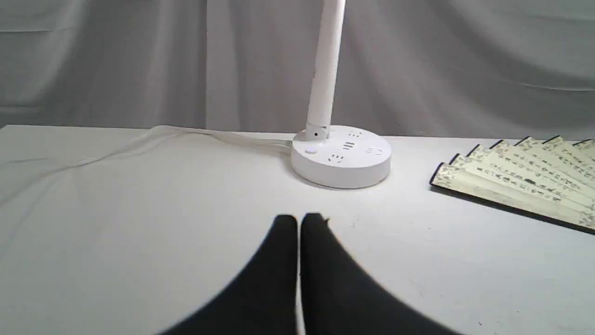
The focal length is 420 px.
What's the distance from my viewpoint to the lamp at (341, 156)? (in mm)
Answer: 572
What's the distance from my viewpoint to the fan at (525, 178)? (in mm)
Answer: 592
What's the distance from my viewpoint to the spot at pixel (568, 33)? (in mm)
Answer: 1482
